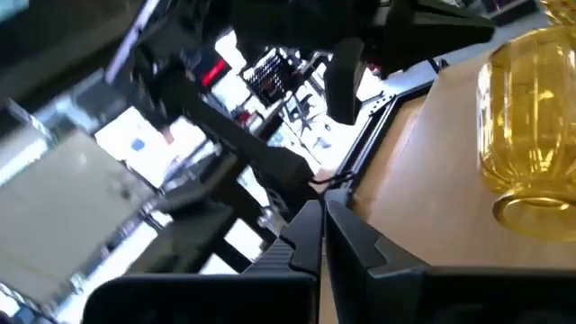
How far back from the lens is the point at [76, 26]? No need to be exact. 257 centimeters
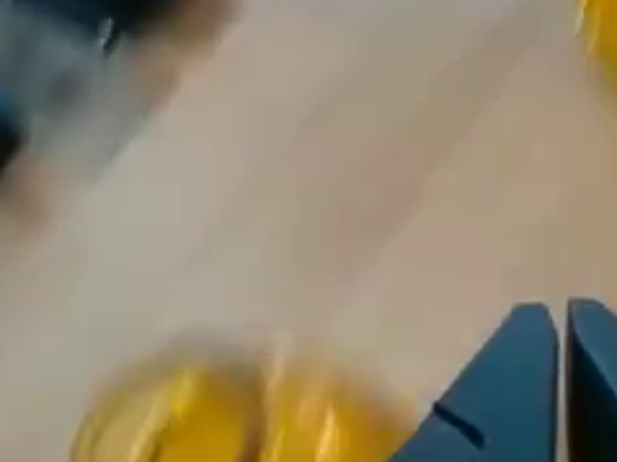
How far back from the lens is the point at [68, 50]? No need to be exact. 52 centimeters
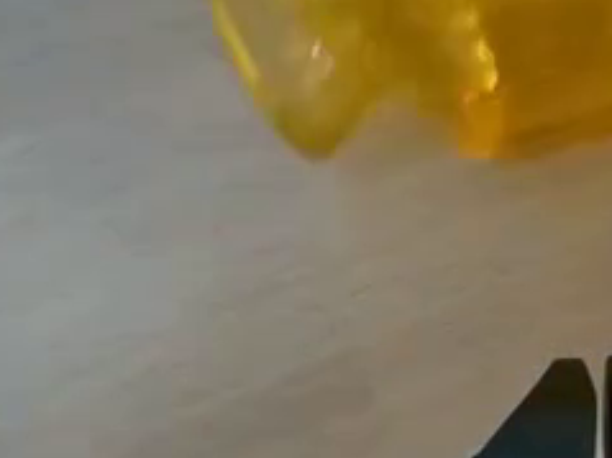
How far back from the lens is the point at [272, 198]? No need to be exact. 14 centimeters
